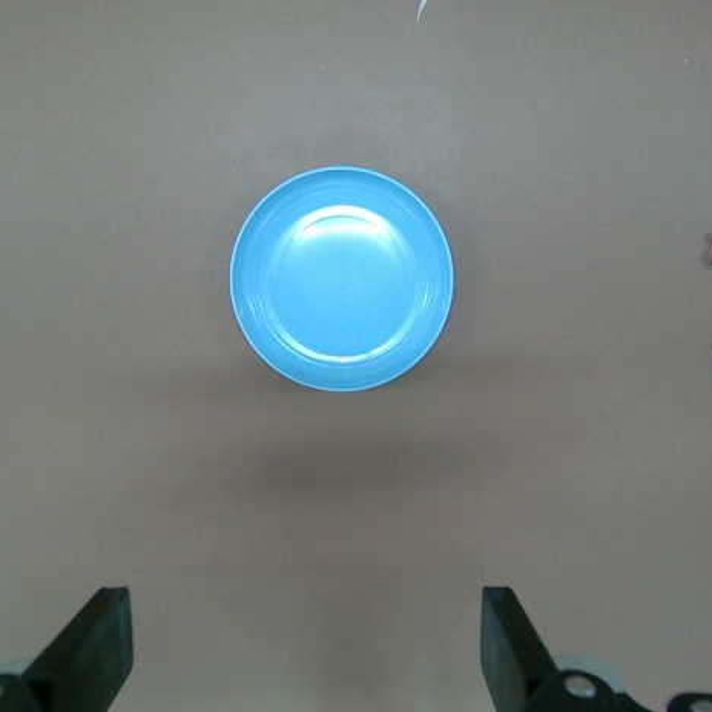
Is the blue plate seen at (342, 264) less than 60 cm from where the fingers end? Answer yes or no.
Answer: yes
